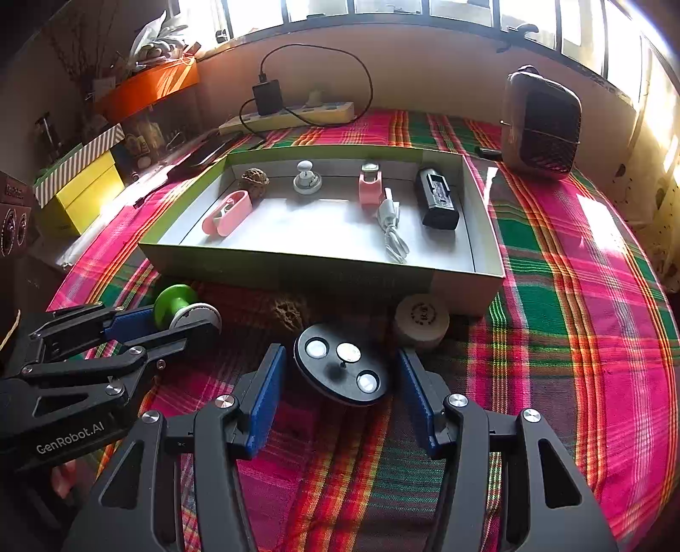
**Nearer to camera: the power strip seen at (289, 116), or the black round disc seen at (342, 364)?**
black round disc

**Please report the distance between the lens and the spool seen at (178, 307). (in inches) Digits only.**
5.0

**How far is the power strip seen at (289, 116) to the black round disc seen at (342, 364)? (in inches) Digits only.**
17.1

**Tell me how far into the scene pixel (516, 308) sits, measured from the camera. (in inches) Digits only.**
5.3

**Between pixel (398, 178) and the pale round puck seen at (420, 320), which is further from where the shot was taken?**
pixel (398, 178)

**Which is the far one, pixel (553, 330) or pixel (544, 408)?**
pixel (553, 330)

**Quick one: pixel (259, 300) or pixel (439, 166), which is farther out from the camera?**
pixel (439, 166)

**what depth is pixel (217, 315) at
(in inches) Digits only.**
5.1

